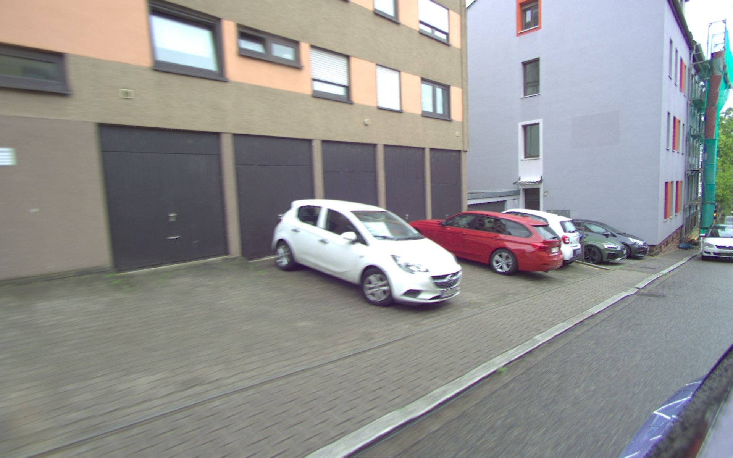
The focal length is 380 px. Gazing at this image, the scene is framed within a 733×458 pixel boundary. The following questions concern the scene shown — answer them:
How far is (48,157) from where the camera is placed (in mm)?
6119

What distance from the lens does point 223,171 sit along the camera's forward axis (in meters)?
8.23

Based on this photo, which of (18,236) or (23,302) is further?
(18,236)

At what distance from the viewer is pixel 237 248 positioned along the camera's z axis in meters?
8.46

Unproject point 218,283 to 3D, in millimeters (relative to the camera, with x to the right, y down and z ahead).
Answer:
(-2462, 980, 6506)

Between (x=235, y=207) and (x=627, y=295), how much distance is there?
337 inches

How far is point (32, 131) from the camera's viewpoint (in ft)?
19.6

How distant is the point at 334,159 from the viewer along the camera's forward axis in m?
10.5

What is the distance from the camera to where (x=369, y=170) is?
11.5m

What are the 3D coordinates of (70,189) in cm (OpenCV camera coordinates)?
(-486, -57, 633)

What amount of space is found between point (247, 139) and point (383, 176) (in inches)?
180

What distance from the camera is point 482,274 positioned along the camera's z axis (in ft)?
29.5

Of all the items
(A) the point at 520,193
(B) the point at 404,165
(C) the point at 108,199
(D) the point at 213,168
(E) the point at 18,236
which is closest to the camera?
(E) the point at 18,236

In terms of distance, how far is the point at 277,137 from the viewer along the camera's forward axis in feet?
30.2

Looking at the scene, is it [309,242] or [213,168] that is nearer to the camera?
[309,242]

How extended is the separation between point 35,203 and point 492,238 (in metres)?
9.31

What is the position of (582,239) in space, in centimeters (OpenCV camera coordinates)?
(743, 47, 1278)

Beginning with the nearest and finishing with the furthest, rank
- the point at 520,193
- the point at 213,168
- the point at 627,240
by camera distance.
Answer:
the point at 213,168
the point at 627,240
the point at 520,193

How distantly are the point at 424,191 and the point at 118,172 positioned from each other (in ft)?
30.6

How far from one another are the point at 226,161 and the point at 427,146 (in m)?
7.50

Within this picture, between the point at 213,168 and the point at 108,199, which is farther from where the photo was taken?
the point at 213,168

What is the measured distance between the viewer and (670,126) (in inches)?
706

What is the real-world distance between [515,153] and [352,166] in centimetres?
1341
